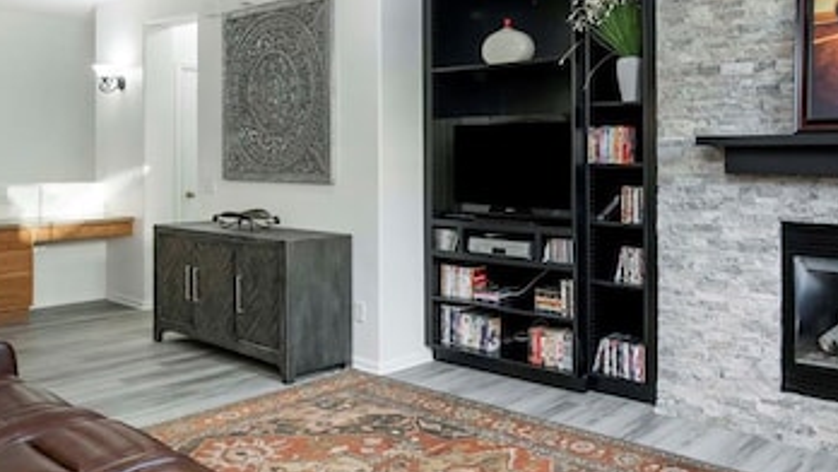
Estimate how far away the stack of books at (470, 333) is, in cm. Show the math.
Opposite edges: (439, 323), (502, 336)
Actual size ≈ 37.3 cm
Apparent size = √((502 - 439)² + (336 - 323)²) = 64 px
Focal length ≈ 800 px
Distance = focal length × actual size / apparent size = 800 × 37.3 / 64 = 466.2 cm
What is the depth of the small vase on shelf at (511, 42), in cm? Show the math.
Opposite edges: (480, 47), (535, 47)
Actual size ≈ 30.6 cm
Apparent size = 535 - 480 = 55 px
Distance = focal length × actual size / apparent size = 800 × 30.6 / 55 = 445.1 cm
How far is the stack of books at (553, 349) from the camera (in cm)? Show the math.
Opposite edges: (527, 347), (574, 347)
Actual size ≈ 24.9 cm
Apparent size = 574 - 527 = 47 px
Distance = focal length × actual size / apparent size = 800 × 24.9 / 47 = 423.8 cm
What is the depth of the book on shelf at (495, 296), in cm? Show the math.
Opposite edges: (472, 294), (521, 296)
Actual size ≈ 27.6 cm
Apparent size = √((521 - 472)² + (296 - 294)²) = 49 px
Distance = focal length × actual size / apparent size = 800 × 27.6 / 49 = 450.6 cm
